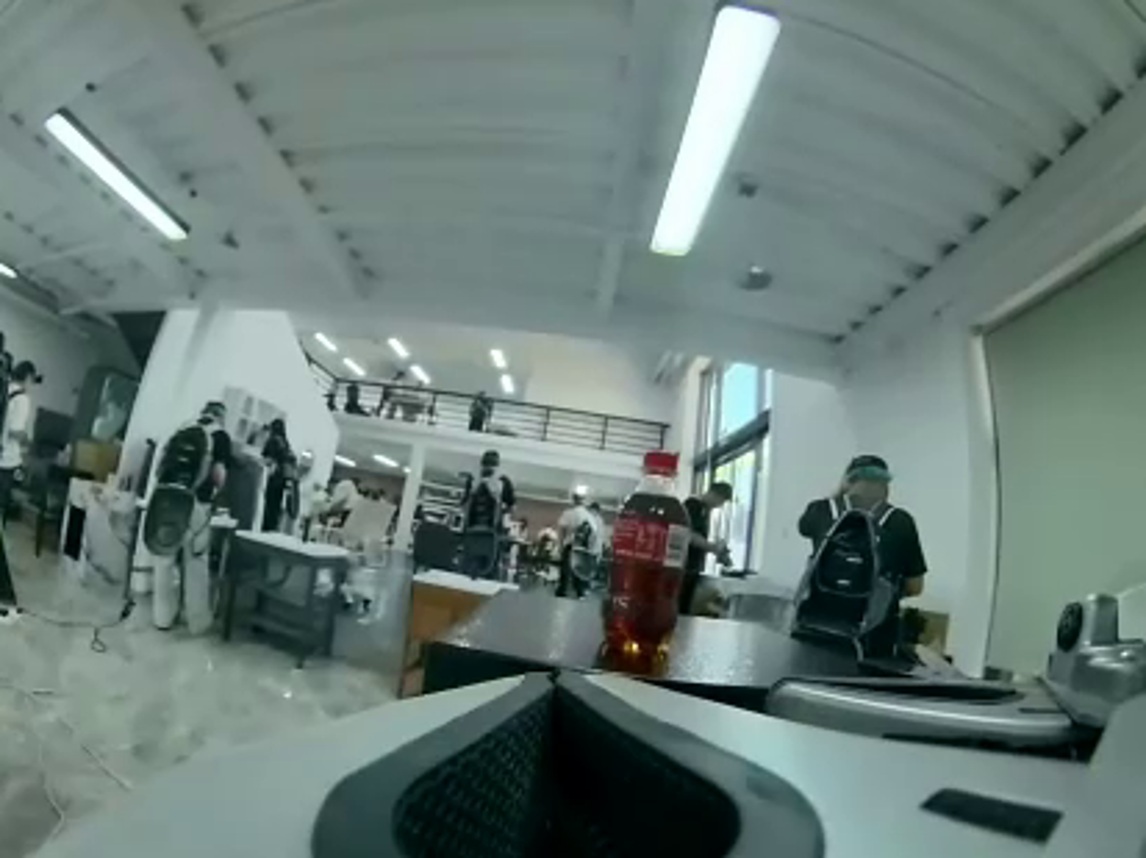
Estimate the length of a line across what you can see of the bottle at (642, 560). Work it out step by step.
Real span ≈ 5.3 cm
Opposite edges: (615, 559), (684, 564)
Apparent span = √((684 - 615)² + (564 - 559)²) = 69 px
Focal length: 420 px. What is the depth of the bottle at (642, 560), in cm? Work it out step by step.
Depth = focal length · real span / apparent span = 420 · 5.3 / 69 = 32.3 cm
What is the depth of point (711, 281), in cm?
244.3
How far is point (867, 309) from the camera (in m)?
2.274
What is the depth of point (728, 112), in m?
1.069
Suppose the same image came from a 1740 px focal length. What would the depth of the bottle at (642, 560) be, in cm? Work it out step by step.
Depth = focal length · real span / apparent span = 1740 · 5.3 / 69 = 133.7 cm
